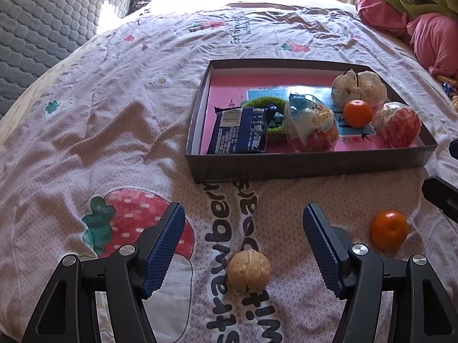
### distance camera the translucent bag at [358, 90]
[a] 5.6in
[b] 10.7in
[b]

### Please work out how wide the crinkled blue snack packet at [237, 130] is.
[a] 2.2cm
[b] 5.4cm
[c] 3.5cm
[b]

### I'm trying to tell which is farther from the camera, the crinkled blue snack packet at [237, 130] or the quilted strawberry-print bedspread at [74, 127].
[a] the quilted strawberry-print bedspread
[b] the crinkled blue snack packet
[a]

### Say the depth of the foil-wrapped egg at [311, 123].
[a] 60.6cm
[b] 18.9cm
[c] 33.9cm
[b]

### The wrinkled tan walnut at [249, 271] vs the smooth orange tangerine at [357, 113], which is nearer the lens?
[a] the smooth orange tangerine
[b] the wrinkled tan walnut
[b]

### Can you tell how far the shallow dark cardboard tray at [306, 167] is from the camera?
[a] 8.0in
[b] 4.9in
[a]

